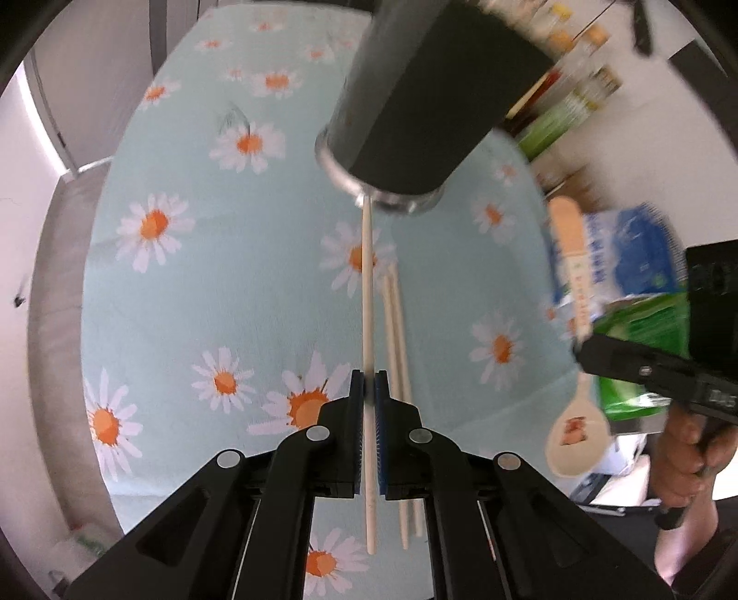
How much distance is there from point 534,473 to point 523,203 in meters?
0.32

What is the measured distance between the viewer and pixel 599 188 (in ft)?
0.77

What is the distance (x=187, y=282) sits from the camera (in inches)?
5.77

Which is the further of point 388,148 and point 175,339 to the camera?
point 388,148

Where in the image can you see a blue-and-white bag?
(632, 258)

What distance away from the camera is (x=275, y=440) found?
14.2 centimetres

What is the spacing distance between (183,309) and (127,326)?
1.61 inches

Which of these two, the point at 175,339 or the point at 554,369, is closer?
the point at 175,339

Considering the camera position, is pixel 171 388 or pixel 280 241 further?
pixel 280 241

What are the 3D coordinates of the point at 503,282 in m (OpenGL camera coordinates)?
(0.119, 0.024, -0.236)

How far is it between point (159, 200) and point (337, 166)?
0.14 m

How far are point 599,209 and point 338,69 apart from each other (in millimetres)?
353

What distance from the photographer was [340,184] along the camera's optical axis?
199mm

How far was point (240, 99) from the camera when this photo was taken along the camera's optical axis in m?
0.19

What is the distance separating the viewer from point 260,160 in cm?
18.5

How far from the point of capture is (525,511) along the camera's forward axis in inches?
1.80

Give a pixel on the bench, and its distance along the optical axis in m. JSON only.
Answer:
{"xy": [185, 286], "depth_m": 0.145}

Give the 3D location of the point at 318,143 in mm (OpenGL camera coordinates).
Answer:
(-44, 136, -204)

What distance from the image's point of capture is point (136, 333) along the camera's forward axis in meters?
0.13
